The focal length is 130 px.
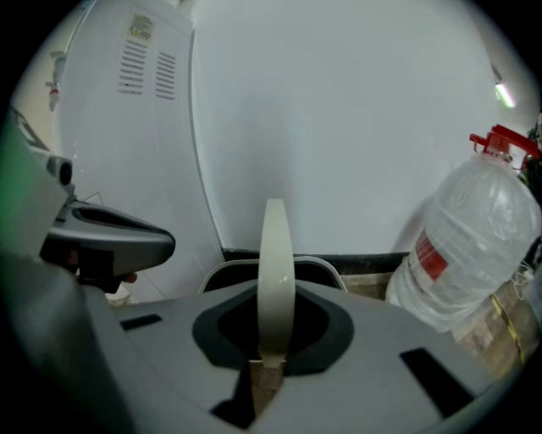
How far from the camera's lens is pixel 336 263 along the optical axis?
1.278 feet

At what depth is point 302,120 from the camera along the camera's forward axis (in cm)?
23.4

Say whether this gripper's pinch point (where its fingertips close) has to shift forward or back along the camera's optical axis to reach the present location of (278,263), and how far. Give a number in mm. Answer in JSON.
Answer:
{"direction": "back", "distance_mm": 26}

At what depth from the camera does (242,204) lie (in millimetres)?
354

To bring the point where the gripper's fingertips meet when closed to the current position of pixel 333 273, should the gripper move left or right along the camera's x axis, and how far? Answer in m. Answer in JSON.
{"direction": "right", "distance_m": 0.119}

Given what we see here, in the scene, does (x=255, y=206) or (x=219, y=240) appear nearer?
(x=255, y=206)

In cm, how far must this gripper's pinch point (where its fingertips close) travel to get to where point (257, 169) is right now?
25.8

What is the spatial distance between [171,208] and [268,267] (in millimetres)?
284

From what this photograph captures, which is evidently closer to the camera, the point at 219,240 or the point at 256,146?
the point at 256,146

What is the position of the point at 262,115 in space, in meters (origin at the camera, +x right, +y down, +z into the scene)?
(-0.025, -0.222, 0.240)

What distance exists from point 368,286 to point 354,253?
0.140 m

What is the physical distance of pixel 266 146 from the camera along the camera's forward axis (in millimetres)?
272

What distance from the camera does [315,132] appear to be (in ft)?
0.793

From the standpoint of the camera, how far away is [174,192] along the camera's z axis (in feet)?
0.808

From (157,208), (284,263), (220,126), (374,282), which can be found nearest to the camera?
(284,263)

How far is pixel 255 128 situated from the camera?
0.255 m

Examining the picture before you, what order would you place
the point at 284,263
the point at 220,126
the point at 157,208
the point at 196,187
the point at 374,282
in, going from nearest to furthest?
the point at 284,263
the point at 157,208
the point at 220,126
the point at 196,187
the point at 374,282

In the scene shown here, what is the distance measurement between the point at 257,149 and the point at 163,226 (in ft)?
0.896

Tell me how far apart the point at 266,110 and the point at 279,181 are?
0.167 m

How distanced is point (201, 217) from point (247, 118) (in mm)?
285

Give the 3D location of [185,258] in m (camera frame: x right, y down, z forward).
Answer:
(-0.232, 0.111, 0.287)

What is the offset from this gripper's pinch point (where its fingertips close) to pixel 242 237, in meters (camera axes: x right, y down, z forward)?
(-0.098, 0.020, 0.306)

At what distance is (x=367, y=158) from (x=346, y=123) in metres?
0.094

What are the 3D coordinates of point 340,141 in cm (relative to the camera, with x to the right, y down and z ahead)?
(14.7, -16.5, 24.0)

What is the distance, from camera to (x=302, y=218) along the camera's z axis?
0.345 metres

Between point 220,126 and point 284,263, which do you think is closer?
point 284,263

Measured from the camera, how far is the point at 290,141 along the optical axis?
0.853 ft
